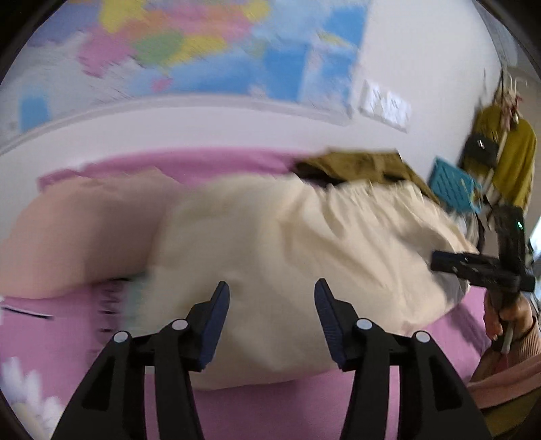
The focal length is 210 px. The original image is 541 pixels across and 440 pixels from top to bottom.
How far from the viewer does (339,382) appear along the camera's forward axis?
0.443ft

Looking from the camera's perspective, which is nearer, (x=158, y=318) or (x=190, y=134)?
(x=158, y=318)

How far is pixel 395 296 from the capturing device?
159mm

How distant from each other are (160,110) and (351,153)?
0.44 meters

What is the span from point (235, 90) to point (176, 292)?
0.36m

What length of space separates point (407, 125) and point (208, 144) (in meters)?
0.62

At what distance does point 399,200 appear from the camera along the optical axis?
0.32 m

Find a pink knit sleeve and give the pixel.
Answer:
(528, 345)

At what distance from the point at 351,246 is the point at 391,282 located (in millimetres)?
56

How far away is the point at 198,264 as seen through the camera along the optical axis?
15.7 centimetres

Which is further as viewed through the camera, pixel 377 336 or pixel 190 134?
pixel 190 134

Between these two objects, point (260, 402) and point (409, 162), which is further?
point (409, 162)

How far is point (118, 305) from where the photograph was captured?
152mm

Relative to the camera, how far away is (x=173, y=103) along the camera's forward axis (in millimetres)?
292

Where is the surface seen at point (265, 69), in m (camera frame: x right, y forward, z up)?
(-0.010, 0.309, 0.315)

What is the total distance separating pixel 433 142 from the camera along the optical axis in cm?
60.2

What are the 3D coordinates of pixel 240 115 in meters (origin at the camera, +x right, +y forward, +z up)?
(-0.059, 0.359, 0.231)

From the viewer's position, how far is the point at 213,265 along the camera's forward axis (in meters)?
0.16
